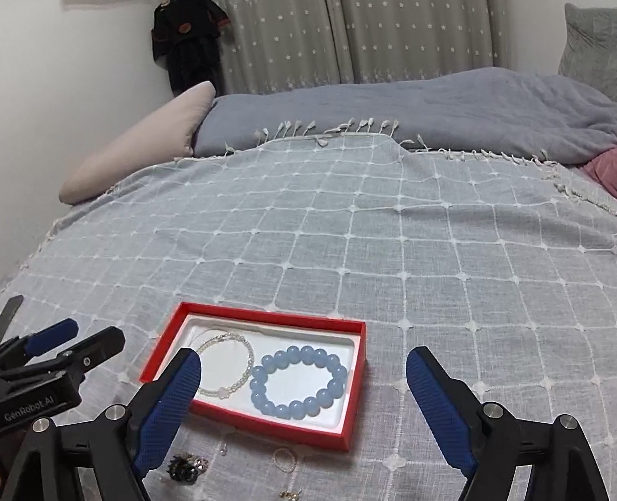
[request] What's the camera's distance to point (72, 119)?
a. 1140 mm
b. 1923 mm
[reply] a
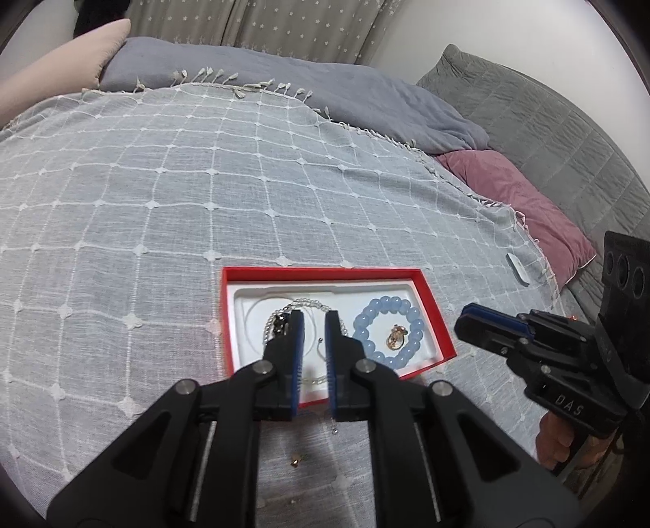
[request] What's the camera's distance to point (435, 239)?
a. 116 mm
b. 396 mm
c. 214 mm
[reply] b
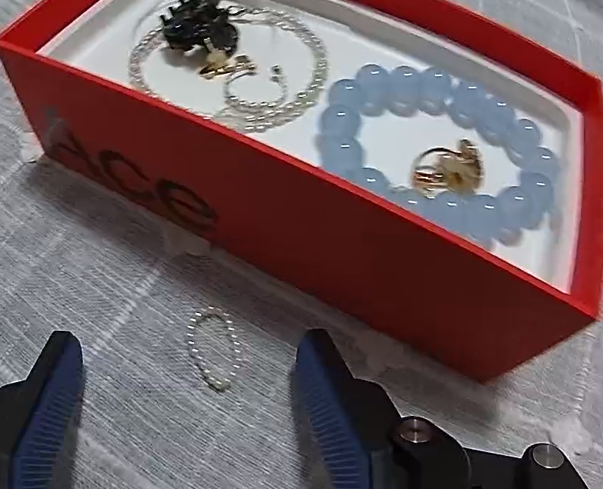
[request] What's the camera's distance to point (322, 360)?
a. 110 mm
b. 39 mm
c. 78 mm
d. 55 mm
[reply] a
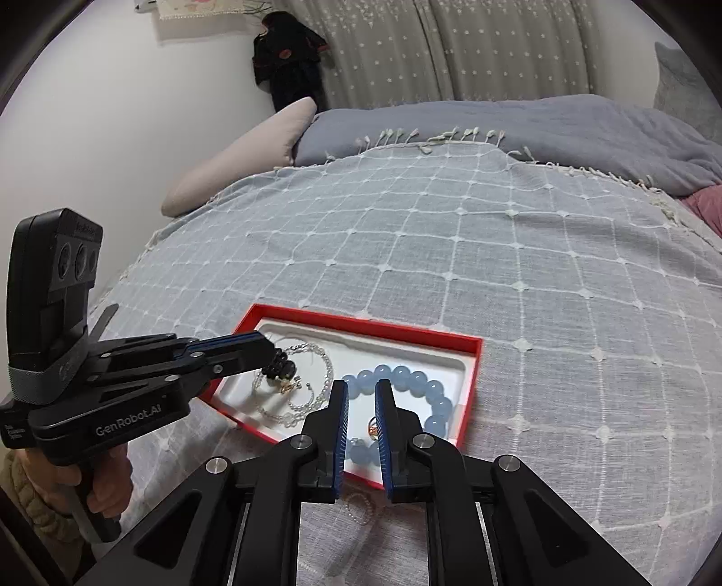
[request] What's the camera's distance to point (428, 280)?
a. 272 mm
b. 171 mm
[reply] a
